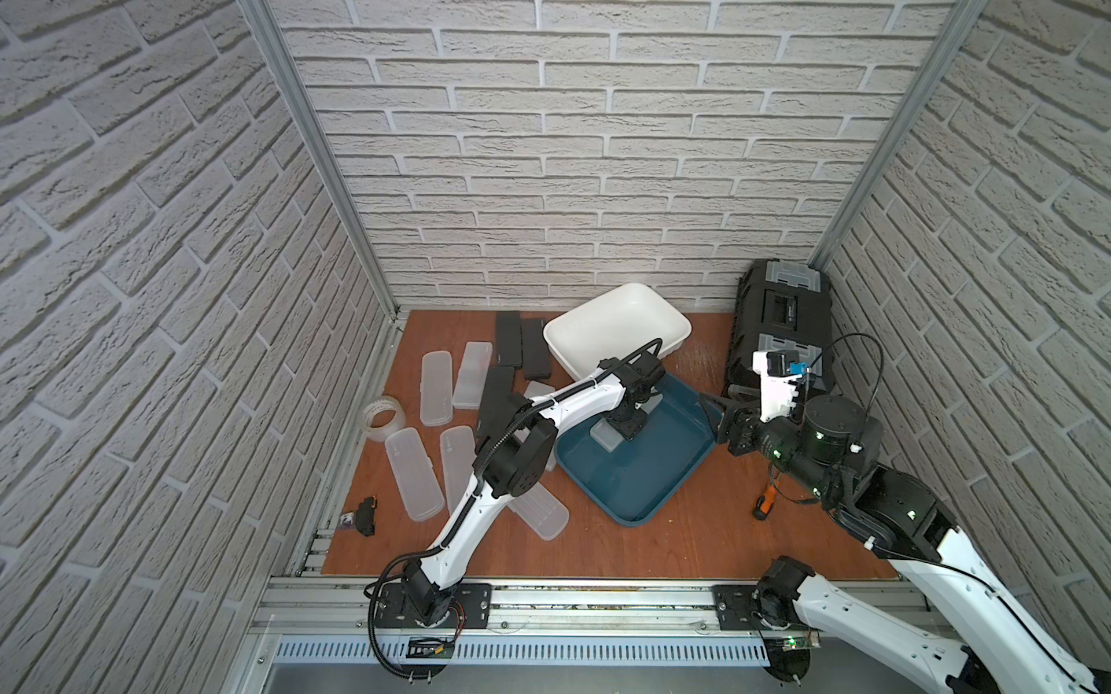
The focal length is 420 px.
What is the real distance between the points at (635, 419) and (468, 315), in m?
0.603
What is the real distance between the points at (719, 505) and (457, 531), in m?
0.548
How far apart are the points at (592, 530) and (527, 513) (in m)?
0.136
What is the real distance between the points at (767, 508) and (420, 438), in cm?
76.3
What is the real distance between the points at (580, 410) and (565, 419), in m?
0.033
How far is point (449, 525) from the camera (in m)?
0.636
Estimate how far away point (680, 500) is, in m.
0.885
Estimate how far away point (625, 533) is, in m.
0.845
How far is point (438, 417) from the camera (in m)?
0.993
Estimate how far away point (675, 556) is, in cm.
81.9
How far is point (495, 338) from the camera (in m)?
1.154
